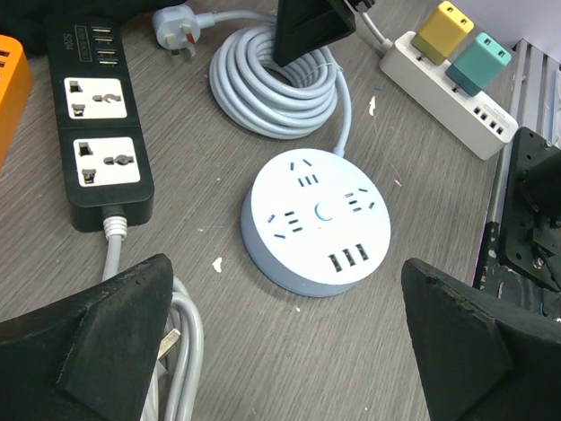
[request] Is the teal plug seen at (478, 65) currently positioned left of the claw? True or false?
[reply] False.
[request] Is the claw hovering to the left of the yellow plug seen at (447, 27)? True or false?
[reply] True.
